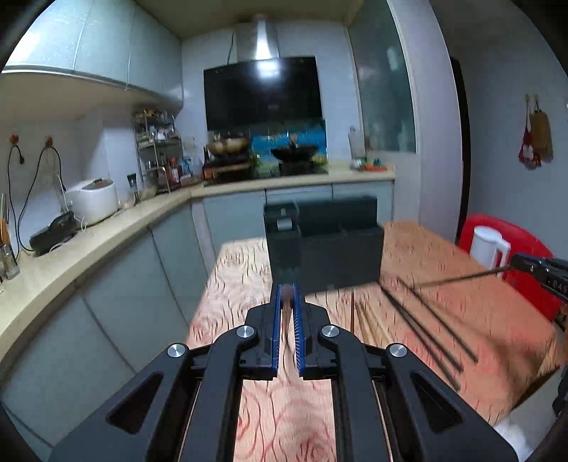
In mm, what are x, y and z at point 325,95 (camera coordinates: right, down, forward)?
(325, -1094, 1433)

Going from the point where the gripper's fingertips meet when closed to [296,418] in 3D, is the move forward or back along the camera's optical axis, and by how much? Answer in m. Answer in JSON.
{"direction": "forward", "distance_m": 0.050}

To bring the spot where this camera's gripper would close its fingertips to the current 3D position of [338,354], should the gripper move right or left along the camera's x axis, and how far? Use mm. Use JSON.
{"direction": "right", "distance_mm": 20}

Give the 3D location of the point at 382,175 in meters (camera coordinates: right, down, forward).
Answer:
(0.569, -0.348, 1.132)

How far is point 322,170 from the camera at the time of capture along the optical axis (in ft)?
4.326

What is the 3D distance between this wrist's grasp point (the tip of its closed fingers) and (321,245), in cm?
23.7

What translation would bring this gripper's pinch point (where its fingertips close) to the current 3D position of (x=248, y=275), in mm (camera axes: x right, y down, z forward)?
(-79, 54, 351)

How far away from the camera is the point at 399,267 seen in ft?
1.439

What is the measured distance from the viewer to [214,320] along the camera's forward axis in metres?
0.349

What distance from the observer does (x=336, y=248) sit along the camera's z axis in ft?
1.192

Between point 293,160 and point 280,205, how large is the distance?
3.309 feet

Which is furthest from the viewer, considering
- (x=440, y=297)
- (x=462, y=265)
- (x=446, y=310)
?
(x=462, y=265)

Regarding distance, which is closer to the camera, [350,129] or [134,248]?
[134,248]

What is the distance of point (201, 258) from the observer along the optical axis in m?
1.280

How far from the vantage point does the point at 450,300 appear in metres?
0.306

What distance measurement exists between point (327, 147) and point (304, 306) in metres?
1.701

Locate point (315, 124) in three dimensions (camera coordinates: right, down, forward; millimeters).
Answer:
(243, -857, 1527)

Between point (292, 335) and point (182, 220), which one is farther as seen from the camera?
point (182, 220)

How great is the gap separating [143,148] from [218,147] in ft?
1.750

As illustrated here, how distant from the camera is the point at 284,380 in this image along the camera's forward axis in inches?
9.18

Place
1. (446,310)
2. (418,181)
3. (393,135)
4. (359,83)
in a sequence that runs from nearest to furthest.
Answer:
1. (446,310)
2. (418,181)
3. (393,135)
4. (359,83)

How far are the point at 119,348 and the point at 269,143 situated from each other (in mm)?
1584

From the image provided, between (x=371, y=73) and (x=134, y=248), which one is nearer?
(x=134, y=248)

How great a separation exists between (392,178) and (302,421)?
1.256 metres

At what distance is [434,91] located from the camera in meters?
0.699

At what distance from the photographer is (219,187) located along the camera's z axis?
1.159 meters

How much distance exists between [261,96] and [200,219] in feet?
3.152
